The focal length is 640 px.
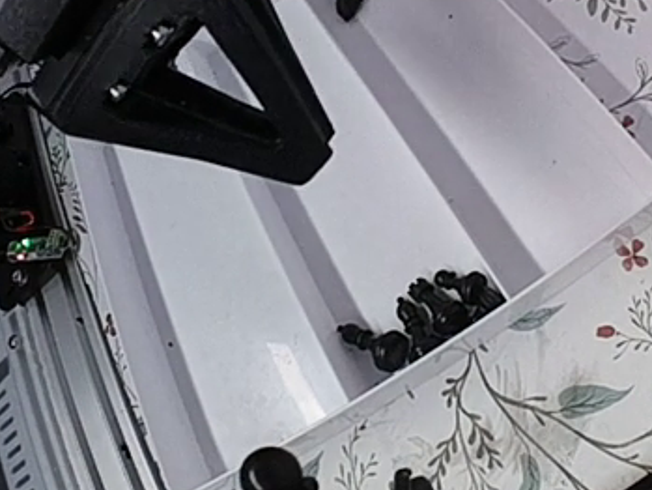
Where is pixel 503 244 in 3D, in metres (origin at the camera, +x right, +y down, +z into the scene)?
(0.082, 0.000, 0.287)

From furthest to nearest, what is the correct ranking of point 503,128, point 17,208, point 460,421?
point 17,208 > point 503,128 > point 460,421

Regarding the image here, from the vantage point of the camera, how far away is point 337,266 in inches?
12.71

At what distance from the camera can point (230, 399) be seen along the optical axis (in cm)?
32.8

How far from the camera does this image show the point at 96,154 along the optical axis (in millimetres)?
417

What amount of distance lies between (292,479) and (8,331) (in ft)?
1.373

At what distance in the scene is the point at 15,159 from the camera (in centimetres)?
45.1

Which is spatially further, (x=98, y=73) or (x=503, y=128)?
(x=503, y=128)

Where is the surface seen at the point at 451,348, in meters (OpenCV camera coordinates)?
(0.051, 0.043, 0.257)

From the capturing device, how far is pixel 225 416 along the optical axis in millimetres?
327

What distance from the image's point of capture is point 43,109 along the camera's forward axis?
16.5 cm

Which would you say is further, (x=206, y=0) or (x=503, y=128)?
(x=503, y=128)

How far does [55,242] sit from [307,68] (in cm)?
20.8

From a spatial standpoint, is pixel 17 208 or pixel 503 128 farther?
pixel 17 208

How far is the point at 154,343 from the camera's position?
1.128 ft

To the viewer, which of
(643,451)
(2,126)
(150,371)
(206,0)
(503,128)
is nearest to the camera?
(206,0)

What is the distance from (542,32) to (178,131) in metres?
0.218

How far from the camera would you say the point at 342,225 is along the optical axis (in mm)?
328

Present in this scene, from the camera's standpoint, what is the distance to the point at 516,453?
0.260m

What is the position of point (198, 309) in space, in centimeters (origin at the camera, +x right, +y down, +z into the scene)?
(-7.1, 3.7, 35.5)

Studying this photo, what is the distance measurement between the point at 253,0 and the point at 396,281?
160 millimetres

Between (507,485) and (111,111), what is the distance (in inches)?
8.53

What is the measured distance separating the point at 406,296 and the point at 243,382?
0.097 m
